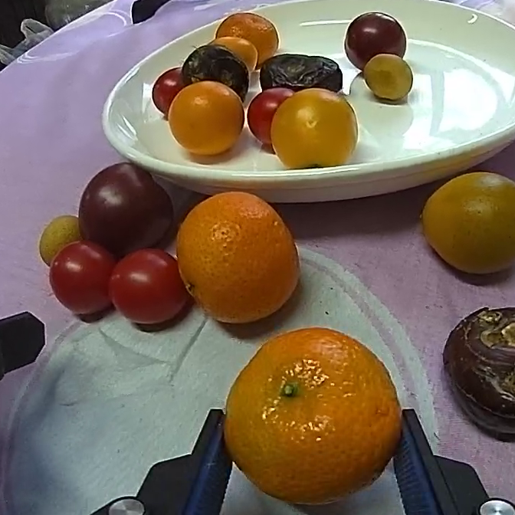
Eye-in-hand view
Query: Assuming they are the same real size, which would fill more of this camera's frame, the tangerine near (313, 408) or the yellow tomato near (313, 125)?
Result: The tangerine
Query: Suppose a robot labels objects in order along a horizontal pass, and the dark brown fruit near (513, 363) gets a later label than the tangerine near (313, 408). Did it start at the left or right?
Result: Left
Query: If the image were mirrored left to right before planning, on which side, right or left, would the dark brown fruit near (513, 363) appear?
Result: Left
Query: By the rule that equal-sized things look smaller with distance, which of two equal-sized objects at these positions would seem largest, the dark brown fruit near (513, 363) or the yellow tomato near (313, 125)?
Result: The dark brown fruit
